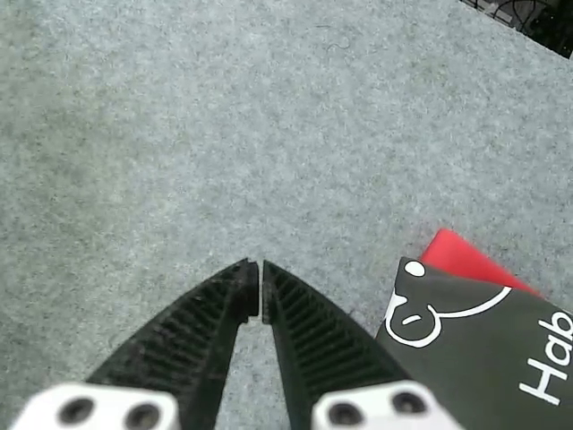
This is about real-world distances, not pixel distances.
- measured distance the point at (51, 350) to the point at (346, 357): 0.23 metres
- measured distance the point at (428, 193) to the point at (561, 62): 0.15 metres
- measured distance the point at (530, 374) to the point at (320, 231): 0.14 metres
